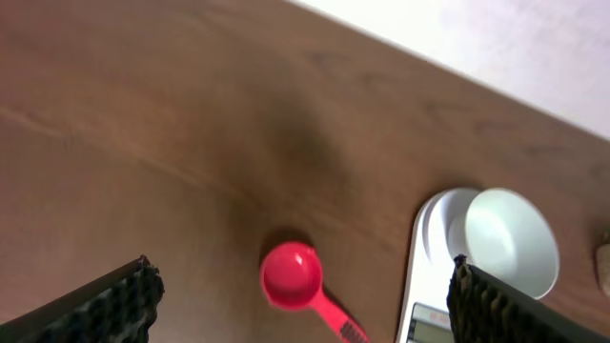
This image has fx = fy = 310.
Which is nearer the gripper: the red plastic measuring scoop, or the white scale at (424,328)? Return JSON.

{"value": "red plastic measuring scoop"}

